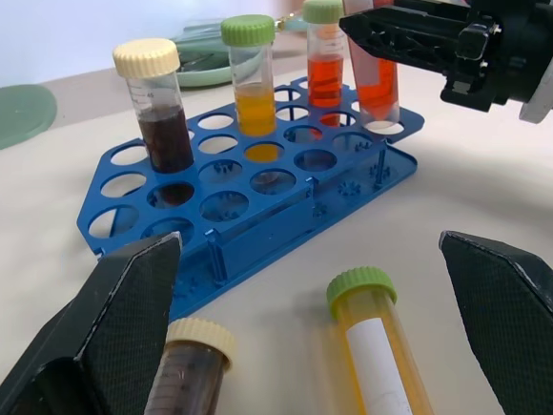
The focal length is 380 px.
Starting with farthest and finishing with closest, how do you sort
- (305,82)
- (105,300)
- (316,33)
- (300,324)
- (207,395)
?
(305,82)
(316,33)
(300,324)
(207,395)
(105,300)

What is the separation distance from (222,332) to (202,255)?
0.06 meters

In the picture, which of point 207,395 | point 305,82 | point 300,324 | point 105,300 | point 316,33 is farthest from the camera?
point 305,82

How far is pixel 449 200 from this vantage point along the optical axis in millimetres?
270

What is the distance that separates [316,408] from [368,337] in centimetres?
3.9

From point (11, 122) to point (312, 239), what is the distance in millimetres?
393

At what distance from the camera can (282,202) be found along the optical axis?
219mm

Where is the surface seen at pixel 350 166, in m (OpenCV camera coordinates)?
(0.048, -0.026, 0.246)

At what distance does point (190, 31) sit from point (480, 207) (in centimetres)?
49.8

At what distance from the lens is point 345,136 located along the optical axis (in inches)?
10.79

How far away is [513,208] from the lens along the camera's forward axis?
256mm

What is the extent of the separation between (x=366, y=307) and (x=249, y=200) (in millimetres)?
86

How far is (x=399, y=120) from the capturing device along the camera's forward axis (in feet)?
0.91

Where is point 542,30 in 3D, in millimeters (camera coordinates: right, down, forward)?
(126, -84, 179)

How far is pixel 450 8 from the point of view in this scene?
0.21 meters

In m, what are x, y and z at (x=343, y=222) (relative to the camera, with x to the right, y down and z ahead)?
(0.046, 0.011, 0.263)

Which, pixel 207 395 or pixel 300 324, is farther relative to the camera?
pixel 300 324

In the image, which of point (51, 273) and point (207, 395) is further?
point (51, 273)

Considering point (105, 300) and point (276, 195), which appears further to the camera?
point (276, 195)

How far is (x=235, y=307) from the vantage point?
21.2 centimetres

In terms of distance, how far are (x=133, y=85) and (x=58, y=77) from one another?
43.3 centimetres

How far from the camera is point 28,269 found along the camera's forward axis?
243 mm

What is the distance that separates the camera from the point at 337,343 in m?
0.19
